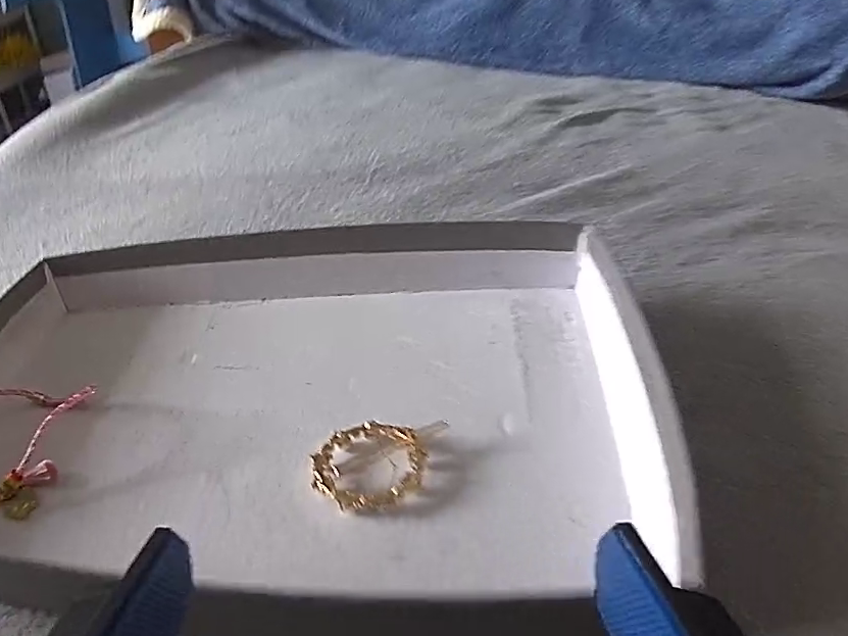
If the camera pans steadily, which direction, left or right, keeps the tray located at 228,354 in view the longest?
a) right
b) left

b

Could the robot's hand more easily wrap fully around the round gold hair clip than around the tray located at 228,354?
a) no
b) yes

b

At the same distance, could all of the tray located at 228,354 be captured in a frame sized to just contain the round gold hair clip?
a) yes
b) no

b

